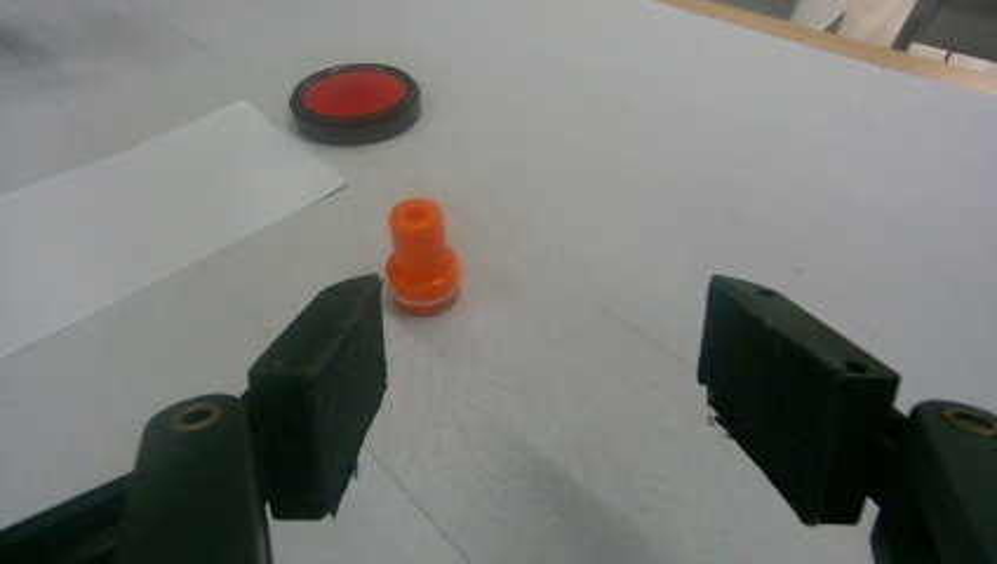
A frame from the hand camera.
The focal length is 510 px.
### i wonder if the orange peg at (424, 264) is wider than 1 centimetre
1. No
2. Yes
2

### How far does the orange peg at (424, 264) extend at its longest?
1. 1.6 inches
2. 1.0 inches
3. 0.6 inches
1

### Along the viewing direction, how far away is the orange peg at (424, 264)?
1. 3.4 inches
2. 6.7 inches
2

